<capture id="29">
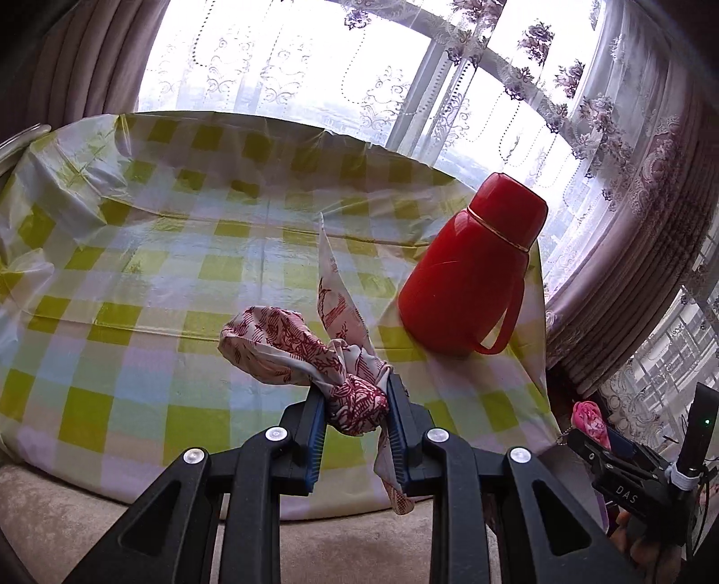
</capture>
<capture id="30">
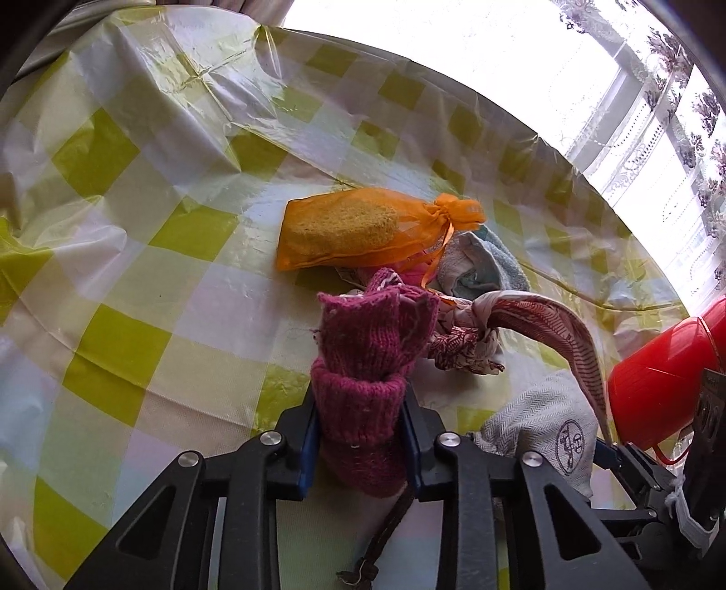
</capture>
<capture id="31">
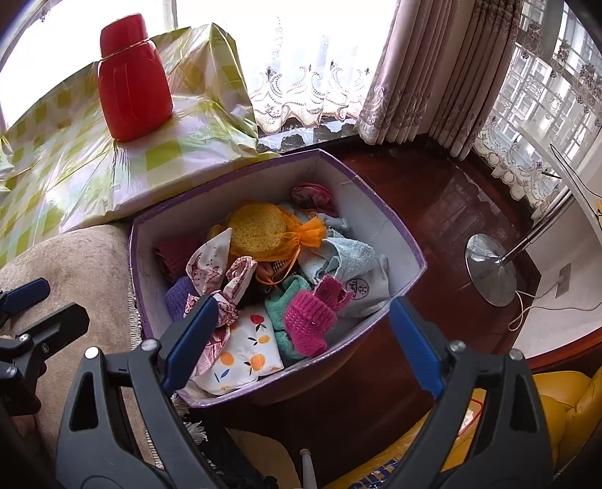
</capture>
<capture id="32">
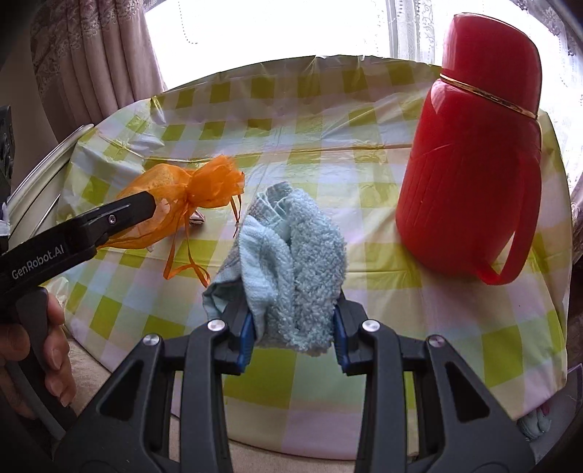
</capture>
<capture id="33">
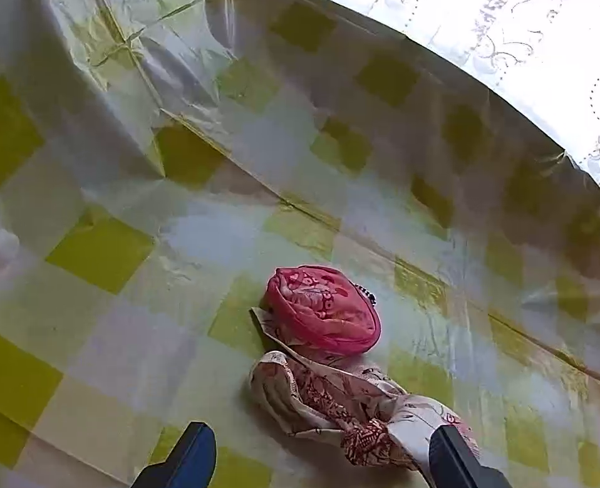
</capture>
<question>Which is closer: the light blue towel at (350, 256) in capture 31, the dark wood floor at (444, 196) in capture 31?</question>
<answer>light blue towel</answer>
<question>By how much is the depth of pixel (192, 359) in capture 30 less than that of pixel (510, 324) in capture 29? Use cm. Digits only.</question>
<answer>14.6</answer>
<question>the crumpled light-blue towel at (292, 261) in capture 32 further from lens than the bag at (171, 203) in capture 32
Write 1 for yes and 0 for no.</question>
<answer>0</answer>
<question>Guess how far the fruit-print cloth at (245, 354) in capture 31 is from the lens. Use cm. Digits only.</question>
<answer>22.0</answer>
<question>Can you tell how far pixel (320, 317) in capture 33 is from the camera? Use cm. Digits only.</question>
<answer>21.5</answer>
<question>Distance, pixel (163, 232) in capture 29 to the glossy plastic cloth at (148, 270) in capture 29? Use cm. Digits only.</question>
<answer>9.5</answer>
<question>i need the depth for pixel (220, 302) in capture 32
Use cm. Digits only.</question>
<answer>10.7</answer>
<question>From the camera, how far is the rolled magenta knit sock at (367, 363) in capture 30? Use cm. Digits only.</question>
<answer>9.7</answer>
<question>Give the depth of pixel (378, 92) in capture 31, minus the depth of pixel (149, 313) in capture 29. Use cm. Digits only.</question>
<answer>72.8</answer>
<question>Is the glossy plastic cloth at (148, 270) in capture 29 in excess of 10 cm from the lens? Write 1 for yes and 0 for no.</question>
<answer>1</answer>
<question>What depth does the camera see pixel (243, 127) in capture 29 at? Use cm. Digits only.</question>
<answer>44.3</answer>
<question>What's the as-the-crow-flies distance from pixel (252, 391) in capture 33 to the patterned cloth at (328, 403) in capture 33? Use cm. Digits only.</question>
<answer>3.9</answer>
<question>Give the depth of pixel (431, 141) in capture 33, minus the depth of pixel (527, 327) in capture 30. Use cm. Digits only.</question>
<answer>28.6</answer>
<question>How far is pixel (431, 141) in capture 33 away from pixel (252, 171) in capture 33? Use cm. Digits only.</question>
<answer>20.8</answer>
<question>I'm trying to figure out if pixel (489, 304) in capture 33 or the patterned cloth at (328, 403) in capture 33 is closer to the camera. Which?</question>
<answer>patterned cloth at (328, 403) in capture 33</answer>
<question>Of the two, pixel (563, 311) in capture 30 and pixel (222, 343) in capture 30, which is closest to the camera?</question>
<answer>pixel (563, 311) in capture 30</answer>
